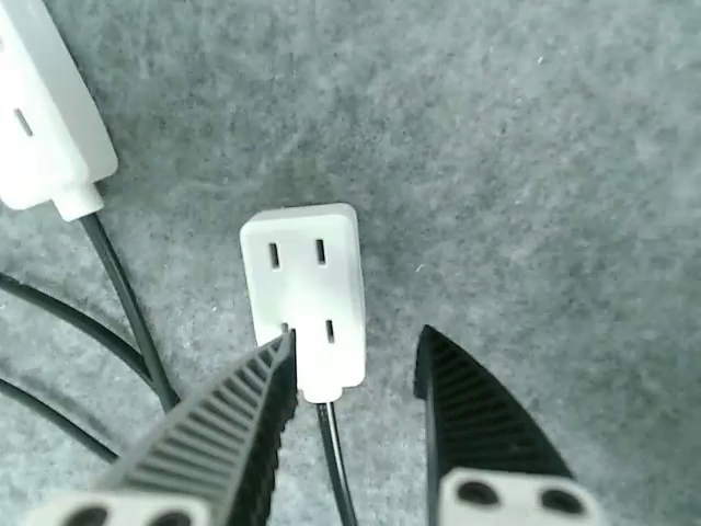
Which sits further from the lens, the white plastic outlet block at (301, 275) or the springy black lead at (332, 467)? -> the springy black lead
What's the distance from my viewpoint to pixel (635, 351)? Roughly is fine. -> I'd estimate 16cm.
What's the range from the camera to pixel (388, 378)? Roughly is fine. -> 17cm or so.
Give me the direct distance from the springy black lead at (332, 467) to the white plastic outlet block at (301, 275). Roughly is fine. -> Around 8cm.
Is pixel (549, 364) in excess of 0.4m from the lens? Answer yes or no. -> no
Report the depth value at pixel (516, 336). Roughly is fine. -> The depth is 16cm.
